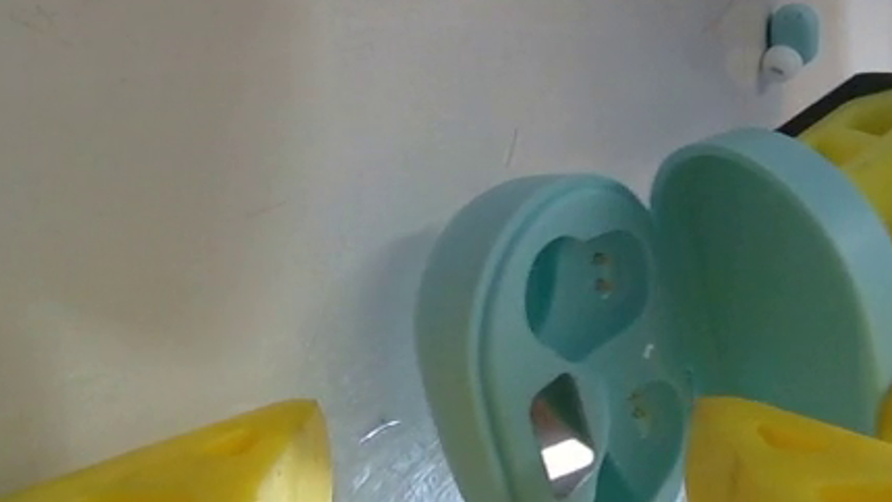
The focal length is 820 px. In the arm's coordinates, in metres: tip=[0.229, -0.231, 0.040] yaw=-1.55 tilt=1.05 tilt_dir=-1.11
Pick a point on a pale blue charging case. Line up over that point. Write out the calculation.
Pale blue charging case: at (544, 386)
Spot straight below the gripper: (487, 434)
Error right in the picture ≈ 0.009 m
Error up in the picture ≈ 0.004 m
Picture right, in the arm's axes = (cos(yaw), sin(yaw)) = (cos(-1.55), sin(-1.55)) = (0.021, -1.000)
Picture up, in the arm's axes = (-sin(yaw), cos(yaw)) = (1.000, 0.021)
Move = error right × picture right + error up × picture up = 0.009 × (0.021, -1.000) + 0.004 × (1.000, 0.021) = (0.004, -0.009) m
New position = tip + move = (0.229, -0.231) + (0.004, -0.009) = (0.233, -0.240) m
Distance to move = √(0.004² + (-0.009)²) = 0.010 m
Lined up before the move (within 0.02 m)? 0.010 < 0.02, so yes
